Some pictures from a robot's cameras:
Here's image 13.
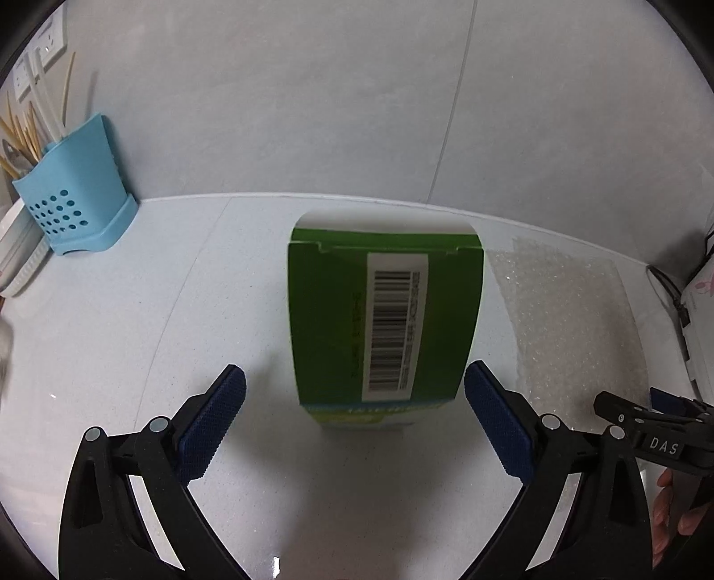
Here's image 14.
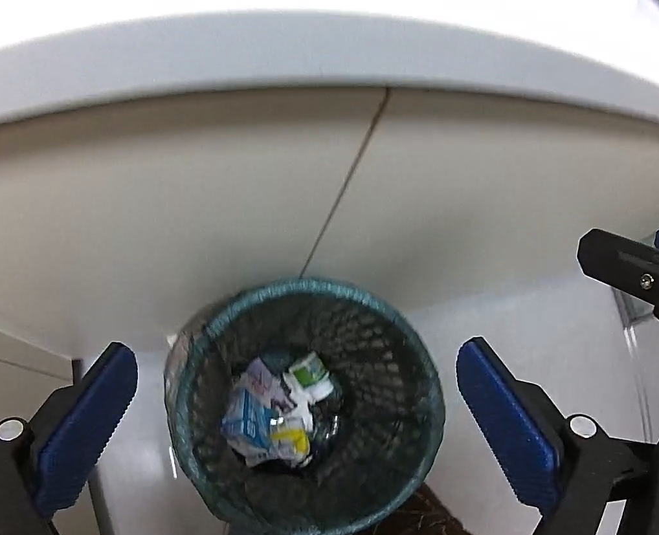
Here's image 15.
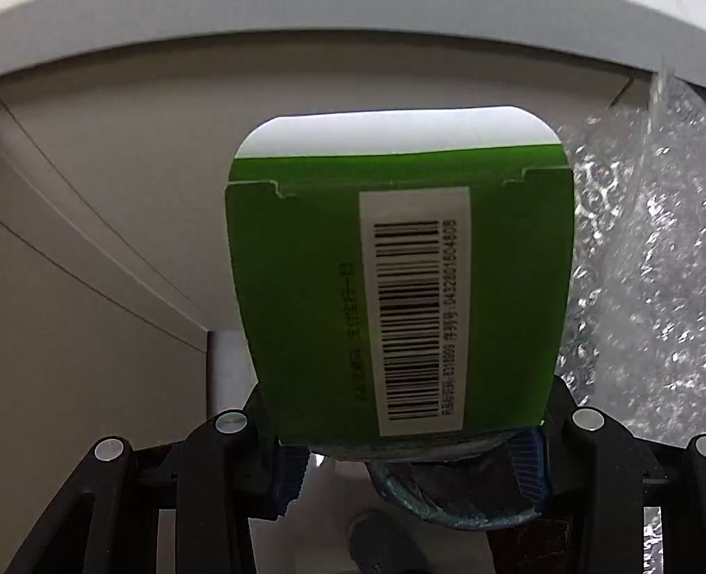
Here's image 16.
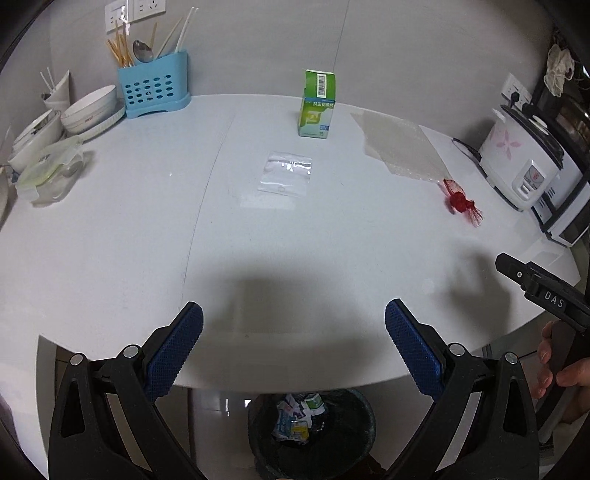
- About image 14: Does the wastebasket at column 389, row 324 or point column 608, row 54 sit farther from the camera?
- My answer is the wastebasket at column 389, row 324.
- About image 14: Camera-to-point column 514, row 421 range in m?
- It's about 0.080 metres away.
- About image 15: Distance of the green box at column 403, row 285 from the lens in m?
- Maybe 0.057 metres.
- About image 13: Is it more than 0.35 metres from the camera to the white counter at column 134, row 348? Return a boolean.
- False
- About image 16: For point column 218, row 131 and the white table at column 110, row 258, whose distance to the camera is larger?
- My answer is point column 218, row 131.
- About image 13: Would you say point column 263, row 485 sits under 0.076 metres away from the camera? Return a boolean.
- False
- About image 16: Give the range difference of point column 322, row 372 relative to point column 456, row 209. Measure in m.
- Looks like -0.143 metres.
